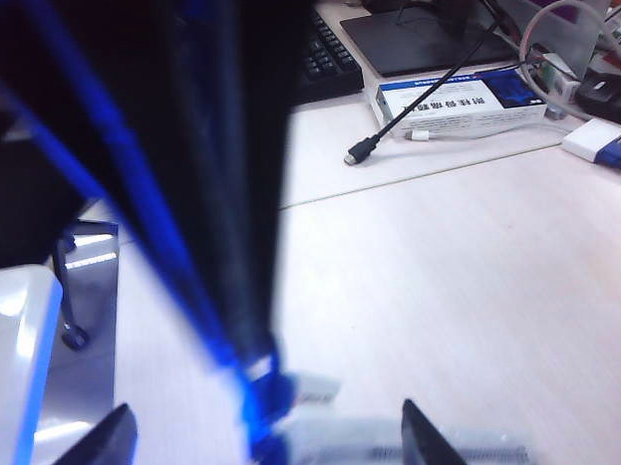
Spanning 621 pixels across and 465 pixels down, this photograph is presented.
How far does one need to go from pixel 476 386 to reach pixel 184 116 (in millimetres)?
315

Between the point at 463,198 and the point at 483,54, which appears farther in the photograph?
the point at 483,54

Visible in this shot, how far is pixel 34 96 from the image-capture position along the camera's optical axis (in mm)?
86

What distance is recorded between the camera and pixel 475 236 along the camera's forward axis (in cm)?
42.5

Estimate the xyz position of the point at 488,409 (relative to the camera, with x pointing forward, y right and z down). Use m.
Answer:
(0.308, 0.121, 0.120)

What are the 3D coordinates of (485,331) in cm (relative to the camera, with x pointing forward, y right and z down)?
(35.3, 13.6, 7.7)

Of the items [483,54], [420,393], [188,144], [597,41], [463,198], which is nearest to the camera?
[188,144]

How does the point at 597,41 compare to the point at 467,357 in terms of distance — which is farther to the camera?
the point at 597,41

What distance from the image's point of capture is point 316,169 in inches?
20.39

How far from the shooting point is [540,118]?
0.551 metres

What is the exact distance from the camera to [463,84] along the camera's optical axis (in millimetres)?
589

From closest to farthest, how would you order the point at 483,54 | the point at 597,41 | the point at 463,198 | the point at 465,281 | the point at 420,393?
the point at 420,393, the point at 465,281, the point at 463,198, the point at 597,41, the point at 483,54

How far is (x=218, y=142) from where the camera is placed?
6.8cm

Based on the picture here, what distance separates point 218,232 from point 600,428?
329 mm

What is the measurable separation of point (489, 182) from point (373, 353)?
0.800ft

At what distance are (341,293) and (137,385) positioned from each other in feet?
0.573

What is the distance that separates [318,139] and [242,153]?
1.652 feet

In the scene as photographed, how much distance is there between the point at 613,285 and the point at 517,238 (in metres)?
0.083

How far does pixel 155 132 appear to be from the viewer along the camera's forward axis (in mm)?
66

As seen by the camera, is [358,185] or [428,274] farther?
[358,185]

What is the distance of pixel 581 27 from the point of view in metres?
0.569

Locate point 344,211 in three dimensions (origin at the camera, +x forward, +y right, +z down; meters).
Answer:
(0.464, 0.035, -0.022)

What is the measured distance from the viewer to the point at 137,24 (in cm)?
6.3
